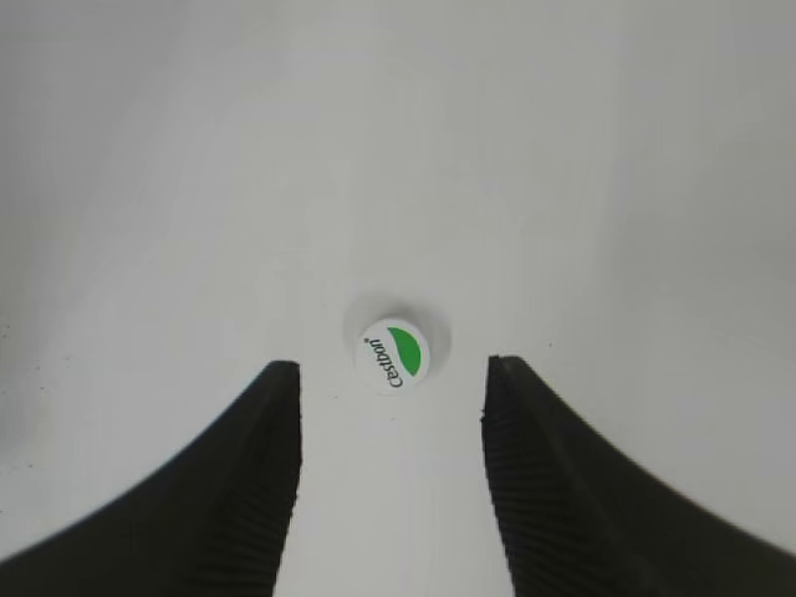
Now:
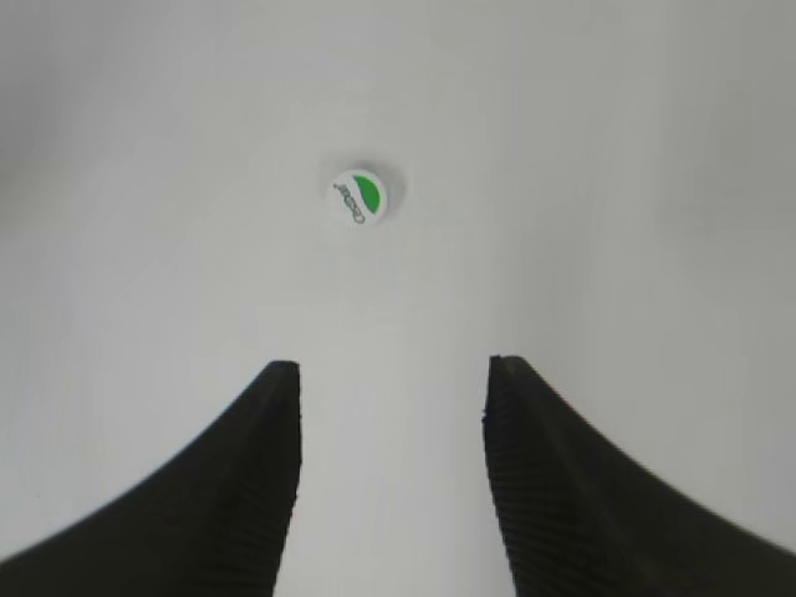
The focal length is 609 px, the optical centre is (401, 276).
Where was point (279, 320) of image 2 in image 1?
hidden
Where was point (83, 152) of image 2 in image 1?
[61, 294]
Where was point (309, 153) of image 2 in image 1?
[334, 296]
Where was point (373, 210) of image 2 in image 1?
[413, 371]
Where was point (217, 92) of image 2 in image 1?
[225, 223]
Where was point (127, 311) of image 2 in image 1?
[104, 491]
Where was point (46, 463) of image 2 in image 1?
out of view
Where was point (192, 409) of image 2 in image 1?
out of view
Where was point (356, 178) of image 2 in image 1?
[391, 330]
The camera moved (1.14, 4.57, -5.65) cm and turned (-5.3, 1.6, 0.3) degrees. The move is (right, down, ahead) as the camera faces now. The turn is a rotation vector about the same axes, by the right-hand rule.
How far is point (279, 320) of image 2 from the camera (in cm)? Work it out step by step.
In image 1: hidden, so can't triangulate
Estimated depth ≈ 30.3 cm
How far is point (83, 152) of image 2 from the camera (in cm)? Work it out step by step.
In image 1: (61, 294)
Lens distortion: small
Corrected for the turn = (61, 294) rotated by (5.3, -1.6, -0.3) degrees = (38, 239)
Parallax in y = 239 - 152 = 87 px
Pixels from centre = 239 - 276 = -37 px
Depth = (focal length · move down - pixels from centre · move ahead) / parallax = (609 · 4.57 - (-37) · (-5.65)) / 87 = (2783.13 - 209.05) / 87 = 2574.08 / 87 = 29.6 cm
